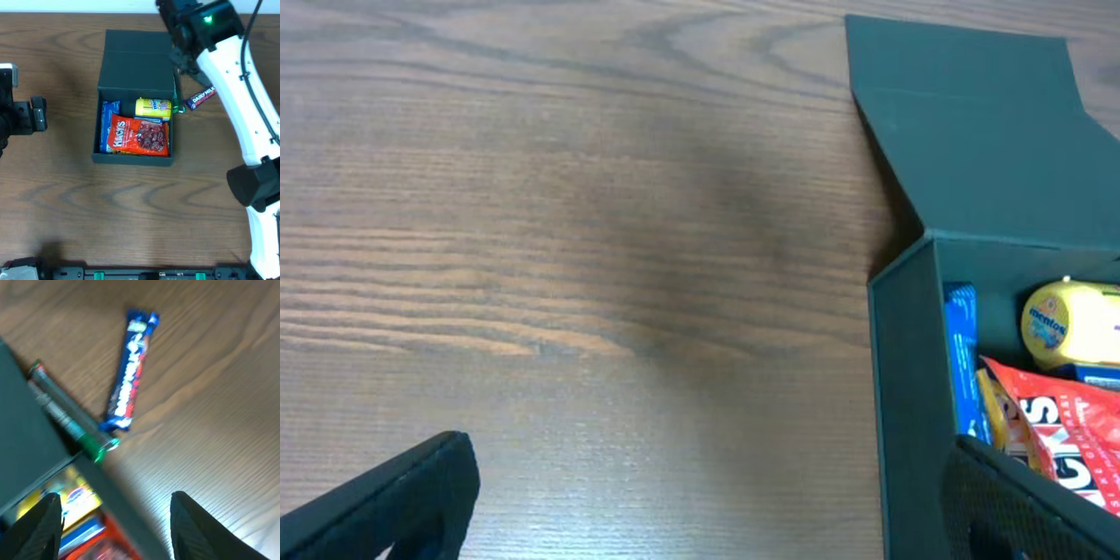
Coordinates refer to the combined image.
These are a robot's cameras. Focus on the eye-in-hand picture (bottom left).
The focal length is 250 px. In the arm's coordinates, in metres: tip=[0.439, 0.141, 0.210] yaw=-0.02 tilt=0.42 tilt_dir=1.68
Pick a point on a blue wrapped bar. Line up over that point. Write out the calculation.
Blue wrapped bar: at (131, 369)
Going straight down, the gripper lands at: (123, 444)
Offset right in the image ≈ 0.008 m
Offset up in the image ≈ 0.088 m
Image right, in the arm's axes = (cos(yaw), sin(yaw)) = (cos(-0.02), sin(-0.02)) = (1.000, -0.020)
Image up, in the arm's axes = (-sin(yaw), cos(yaw)) = (0.020, 1.000)
Move = offset right * image right + offset up * image up = 0.008 * (1.000, -0.020) + 0.088 * (0.020, 1.000) = (0.010, 0.088) m
Target = tip + move = (0.439, 0.141) + (0.010, 0.088) = (0.449, 0.229) m
Distance to move = sqrt(0.010^2 + 0.088^2) = 0.089 m
Lined up already (within 0.02 m)? 0.089 >= 0.02, so no
